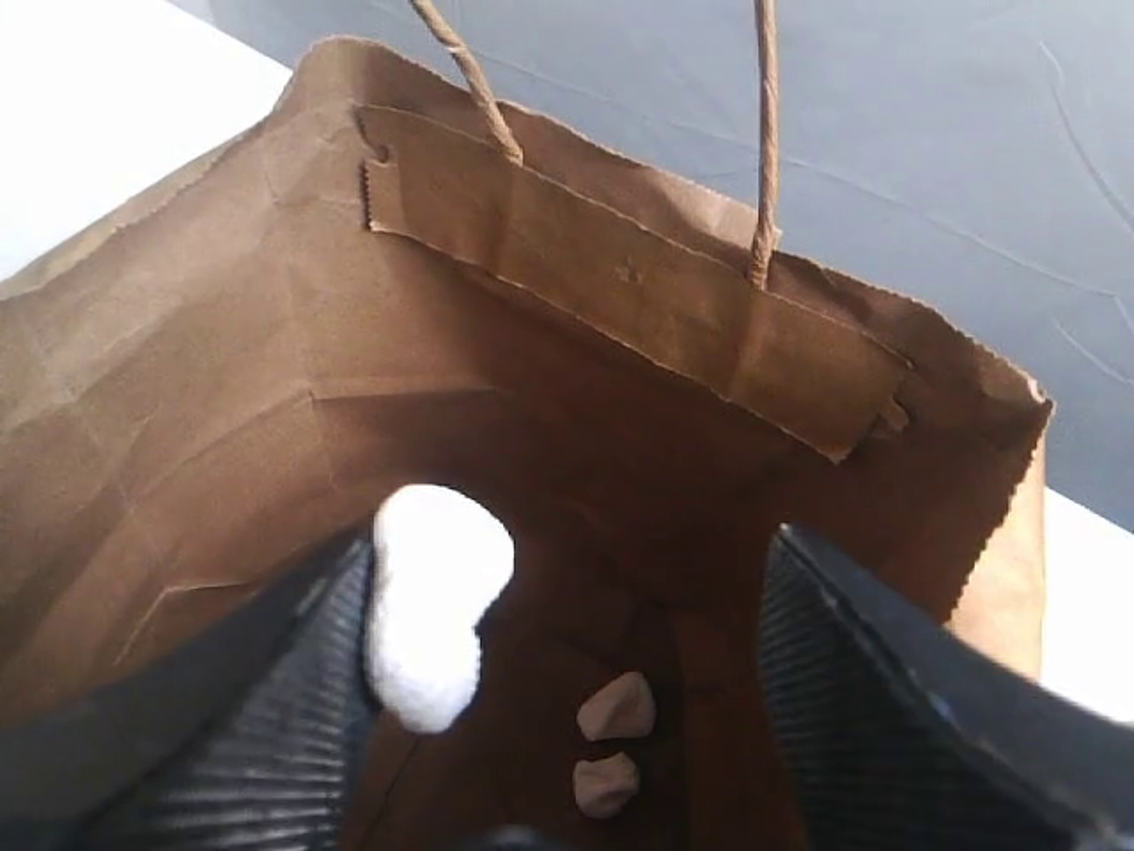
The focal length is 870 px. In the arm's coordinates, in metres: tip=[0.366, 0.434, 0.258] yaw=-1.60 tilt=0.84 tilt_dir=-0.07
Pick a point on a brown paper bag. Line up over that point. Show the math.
Brown paper bag: pixel (396, 288)
Where the gripper would land: (523, 778)
Error right in the image ~ -0.049 m
Error up in the image ~ 0.135 m
Image right, in the arm's axes = (cos(yaw), sin(yaw)) = (cos(-1.60), sin(-1.60)) = (-0.029, -1.000)
Image up, in the arm's axes = (-sin(yaw), cos(yaw)) = (1.000, -0.029)
Move = error right * image right + error up * image up = -0.049 * (-0.029, -1.000) + 0.135 * (1.000, -0.029) = (0.136, 0.045) m
Target = tip + move = (0.366, 0.434) + (0.136, 0.045) = (0.502, 0.479) m
Distance to move = sqrt(0.136**2 + 0.045**2) = 0.143 m
Already lined up (within 0.02 m)? 0.143 >= 0.02, so no
